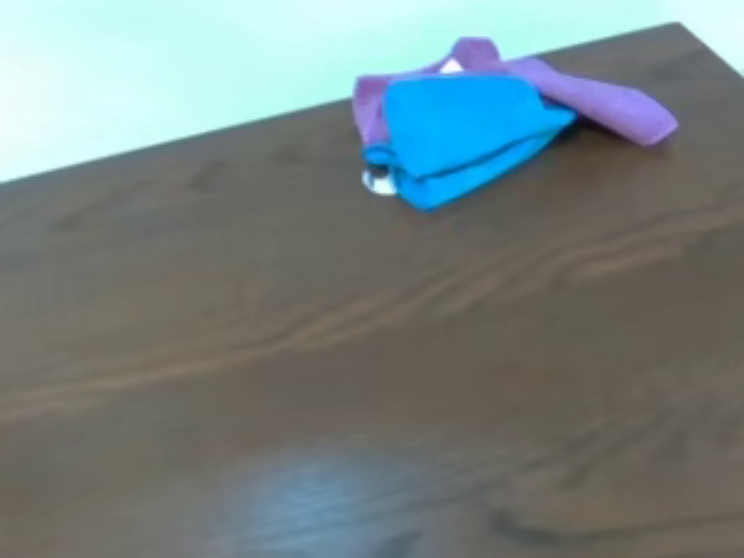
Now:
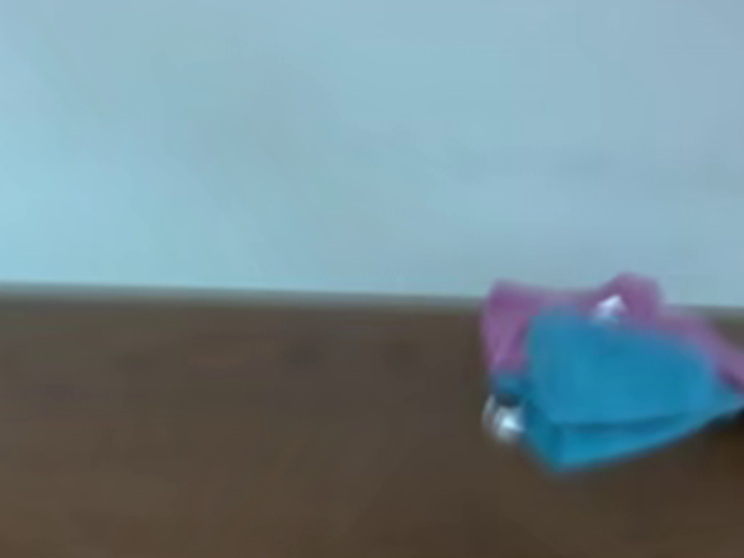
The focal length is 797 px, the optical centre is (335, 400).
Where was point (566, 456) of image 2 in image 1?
[433, 200]
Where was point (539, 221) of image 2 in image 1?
[380, 11]
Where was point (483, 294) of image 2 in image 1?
[353, 91]
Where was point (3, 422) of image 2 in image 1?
out of view
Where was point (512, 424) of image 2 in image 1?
[387, 188]
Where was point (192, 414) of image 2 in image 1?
[126, 250]
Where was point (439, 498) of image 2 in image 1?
[334, 257]
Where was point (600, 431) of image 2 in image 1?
[455, 172]
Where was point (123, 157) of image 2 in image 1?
[7, 51]
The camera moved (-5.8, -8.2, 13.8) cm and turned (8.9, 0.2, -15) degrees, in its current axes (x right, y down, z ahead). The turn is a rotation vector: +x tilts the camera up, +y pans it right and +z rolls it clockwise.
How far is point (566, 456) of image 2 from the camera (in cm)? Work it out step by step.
Same point in image 1: (433, 200)
Lens distortion: small
Corrected for the turn = (433, 200) rotated by (-8.9, -0.2, 15) degrees = (459, 357)
Parallax in x = 459 - 566 = -107 px
Pixels from centre = 459 - 335 = 124 px
Depth = (focal length × move right - pixels from centre × move ahead) / parallax = (797 × (-5.8) - 124 × 13.8) / (-107) = (-4622.6 - 1711.2) / (-107) = -6333.8 / (-107) = 59.2 cm
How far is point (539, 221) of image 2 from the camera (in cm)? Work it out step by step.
Same point in image 1: (380, 11)
Lens distortion: small
Corrected for the turn = (380, 11) rotated by (-8.9, -0.2, 15) degrees = (453, 176)
Parallax in x = 453 - 539 = -86 px
Pixels from centre = 453 - 335 = 118 px
Depth = (focal length × move right - pixels from centre × move ahead) / parallax = (797 × (-5.8) - 118 × 13.8) / (-86) = (-4622.6 - 1628.4) / (-86) = -6251 / (-86) = 72.7 cm
